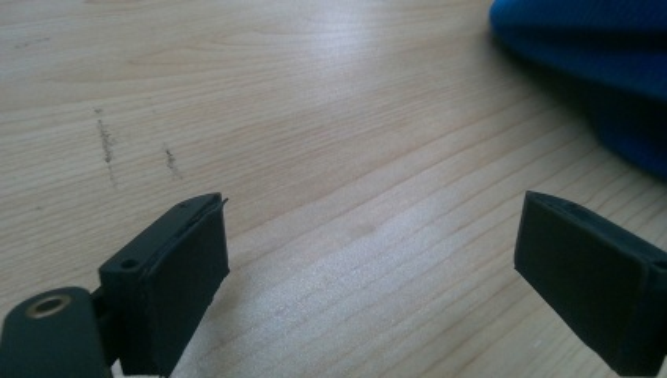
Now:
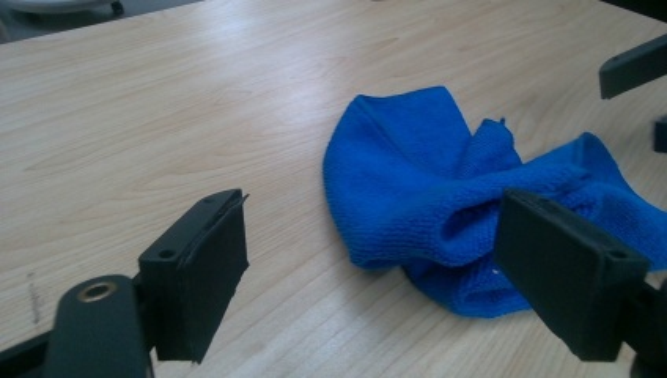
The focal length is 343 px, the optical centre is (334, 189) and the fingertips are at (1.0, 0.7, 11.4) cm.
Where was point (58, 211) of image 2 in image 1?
[127, 50]
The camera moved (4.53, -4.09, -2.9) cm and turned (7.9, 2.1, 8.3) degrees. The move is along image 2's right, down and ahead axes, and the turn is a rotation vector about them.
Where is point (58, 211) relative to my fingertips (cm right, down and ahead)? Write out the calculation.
Match in image 1: (127, 50)
Lens distortion: small
Without the rotation = (127, 50) rotated by (-7.9, -2.1, -8.3) degrees = (104, 131)
Parallax in y = 131 - 211 = -80 px
Pixels from centre = 131 - 189 = -58 px
Depth = (focal length · move down - pixels from centre · move ahead) / parallax = (343 · (-4.09) - (-58) · (-2.9)) / (-80) = (-1402.87 - 168.2) / (-80) = -1571.07 / (-80) = 19.6 cm
Right of the camera = (x - centre x) · depth / focal length = (58 - 334) · 19.6 / 343 = -15.8 cm
Down from the camera = (y - centre y) · depth / focal length = (211 - 189) · 19.6 / 343 = 1.3 cm
Offset = (right, down, depth) - fingertips = (-15.8, 1.3, 19.6) - (1.0, 0.7, 11.4) = (-16.8, 0.6, 8.2) cm
If I closed now, would that point be between the fingertips? no
